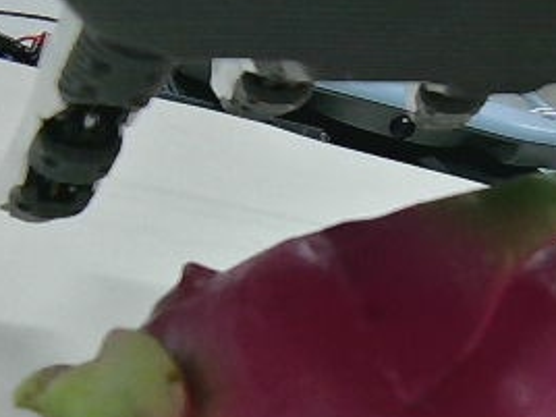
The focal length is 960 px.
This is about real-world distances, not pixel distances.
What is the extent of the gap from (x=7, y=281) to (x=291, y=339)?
0.594 feet

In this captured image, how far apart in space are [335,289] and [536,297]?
31 millimetres

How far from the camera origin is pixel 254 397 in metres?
0.139

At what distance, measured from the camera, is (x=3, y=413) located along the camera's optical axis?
243mm

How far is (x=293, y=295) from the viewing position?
0.476 feet

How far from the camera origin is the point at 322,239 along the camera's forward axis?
0.507ft

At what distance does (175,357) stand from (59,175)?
3.6 centimetres

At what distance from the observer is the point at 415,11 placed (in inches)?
3.76

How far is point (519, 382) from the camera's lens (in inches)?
5.39

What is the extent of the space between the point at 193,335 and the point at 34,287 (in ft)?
0.547

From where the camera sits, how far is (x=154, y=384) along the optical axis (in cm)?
14.6

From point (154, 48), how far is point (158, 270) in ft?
0.774

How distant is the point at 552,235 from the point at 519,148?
0.513 metres

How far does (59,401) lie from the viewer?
0.542 ft

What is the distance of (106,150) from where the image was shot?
156mm

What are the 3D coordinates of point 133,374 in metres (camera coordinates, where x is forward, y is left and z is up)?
(0.150, 0.022, -0.026)

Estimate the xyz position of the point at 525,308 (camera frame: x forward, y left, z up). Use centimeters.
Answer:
(14.4, -3.8, -1.5)

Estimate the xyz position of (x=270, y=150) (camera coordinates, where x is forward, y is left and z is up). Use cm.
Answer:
(48.6, 0.3, 2.8)
